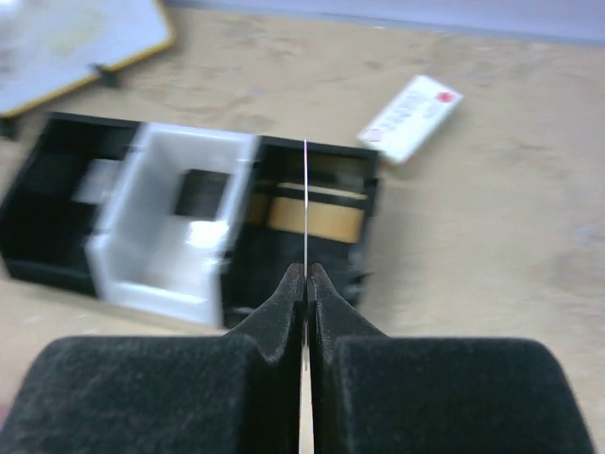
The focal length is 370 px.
(1) Report the point-to-point distance between the point at 312,223 and the point at 264,85.
A. 1928 millimetres
B. 923 millimetres
C. 442 millimetres
D. 211 millimetres
Solution: D.
(2) Report the point-to-point distance between the point at 207,270 and the point at 123,233.
A. 56 millimetres
B. 105 millimetres
C. 29 millimetres
D. 200 millimetres
Solution: B.
(3) Report the point-to-point distance between the point at 483,76 and the point at 281,388.
A. 232 millimetres
B. 503 millimetres
Solution: B.
(4) What distance is the point at 430,217 from the camera at?
A. 1524 millimetres
B. 198 millimetres
C. 773 millimetres
D. 392 millimetres
Solution: D.
